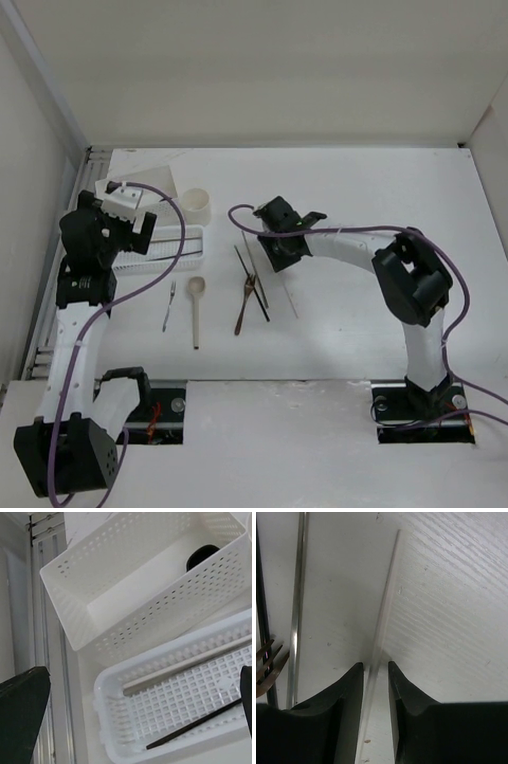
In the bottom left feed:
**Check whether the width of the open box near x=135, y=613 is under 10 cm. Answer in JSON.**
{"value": false}

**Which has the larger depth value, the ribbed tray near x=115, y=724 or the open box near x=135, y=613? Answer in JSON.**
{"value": "ribbed tray"}

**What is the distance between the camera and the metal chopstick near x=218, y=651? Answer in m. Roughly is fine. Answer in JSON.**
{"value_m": 0.36}

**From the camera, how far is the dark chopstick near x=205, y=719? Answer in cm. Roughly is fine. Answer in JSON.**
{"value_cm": 34}

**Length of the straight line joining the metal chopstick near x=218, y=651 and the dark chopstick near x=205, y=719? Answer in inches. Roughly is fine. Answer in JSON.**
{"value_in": 3}

